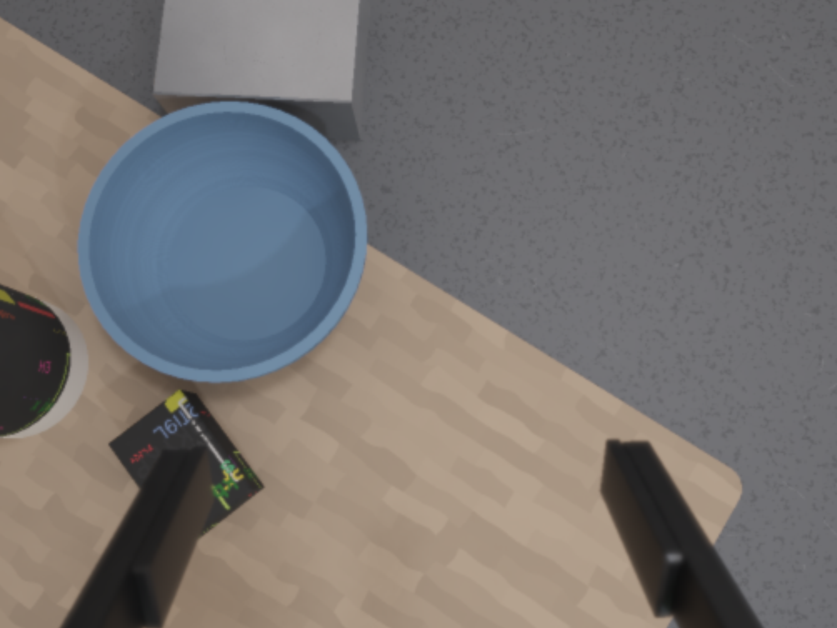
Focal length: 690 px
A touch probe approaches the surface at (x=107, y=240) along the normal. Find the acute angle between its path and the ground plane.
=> roughly 16°
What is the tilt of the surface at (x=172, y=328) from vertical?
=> roughly 36°
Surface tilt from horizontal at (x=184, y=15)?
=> roughly 0°
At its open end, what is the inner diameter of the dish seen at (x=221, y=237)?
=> roughly 10.7 cm
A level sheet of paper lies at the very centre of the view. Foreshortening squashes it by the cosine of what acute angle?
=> roughly 11°
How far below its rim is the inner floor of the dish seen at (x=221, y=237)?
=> roughly 3.7 cm
